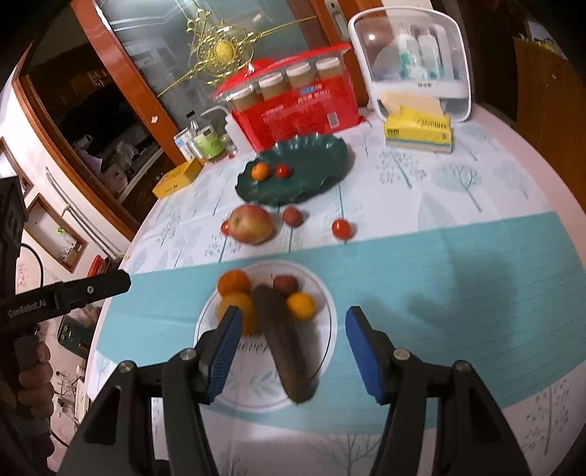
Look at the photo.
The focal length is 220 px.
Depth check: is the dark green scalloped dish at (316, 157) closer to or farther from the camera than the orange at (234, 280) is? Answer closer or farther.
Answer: farther
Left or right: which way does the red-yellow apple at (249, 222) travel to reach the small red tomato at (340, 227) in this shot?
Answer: right
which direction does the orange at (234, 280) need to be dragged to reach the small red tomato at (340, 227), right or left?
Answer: right
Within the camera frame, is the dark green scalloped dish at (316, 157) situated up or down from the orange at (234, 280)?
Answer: up
